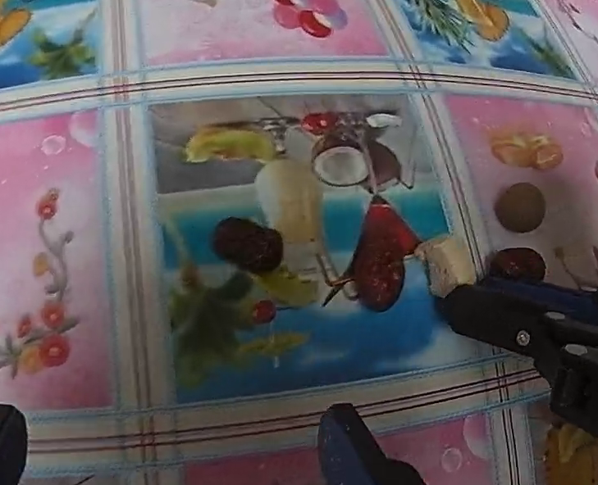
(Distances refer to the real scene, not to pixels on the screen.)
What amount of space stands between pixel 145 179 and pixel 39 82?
0.076 meters

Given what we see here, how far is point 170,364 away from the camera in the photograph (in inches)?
6.80

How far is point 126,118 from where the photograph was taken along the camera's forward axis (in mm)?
205

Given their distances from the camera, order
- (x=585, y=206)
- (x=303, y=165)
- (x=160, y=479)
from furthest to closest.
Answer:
1. (x=585, y=206)
2. (x=303, y=165)
3. (x=160, y=479)

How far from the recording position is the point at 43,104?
200 millimetres

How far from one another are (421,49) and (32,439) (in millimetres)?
262

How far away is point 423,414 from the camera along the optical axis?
0.611 ft

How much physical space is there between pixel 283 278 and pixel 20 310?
10.2 cm

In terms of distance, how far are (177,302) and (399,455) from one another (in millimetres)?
103

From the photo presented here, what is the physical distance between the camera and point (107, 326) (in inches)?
6.80

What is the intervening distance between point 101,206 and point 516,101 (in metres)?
0.226

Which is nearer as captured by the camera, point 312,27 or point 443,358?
point 443,358

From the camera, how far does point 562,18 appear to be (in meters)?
0.316

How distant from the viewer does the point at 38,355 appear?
16.3 cm

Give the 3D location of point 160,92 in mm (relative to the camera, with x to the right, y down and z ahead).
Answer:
(-59, -69, 214)

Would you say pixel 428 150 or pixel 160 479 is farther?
pixel 428 150

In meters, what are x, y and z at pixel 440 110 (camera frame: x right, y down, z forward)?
(0.074, -0.066, 0.243)

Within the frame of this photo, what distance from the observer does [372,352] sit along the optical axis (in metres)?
0.191

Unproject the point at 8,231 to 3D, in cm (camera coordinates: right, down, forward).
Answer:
(-11.4, -0.6, 17.7)

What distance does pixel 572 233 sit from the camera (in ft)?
0.779

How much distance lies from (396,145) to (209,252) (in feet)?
0.330

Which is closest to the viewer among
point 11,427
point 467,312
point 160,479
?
point 11,427

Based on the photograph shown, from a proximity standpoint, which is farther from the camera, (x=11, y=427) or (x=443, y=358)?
(x=443, y=358)
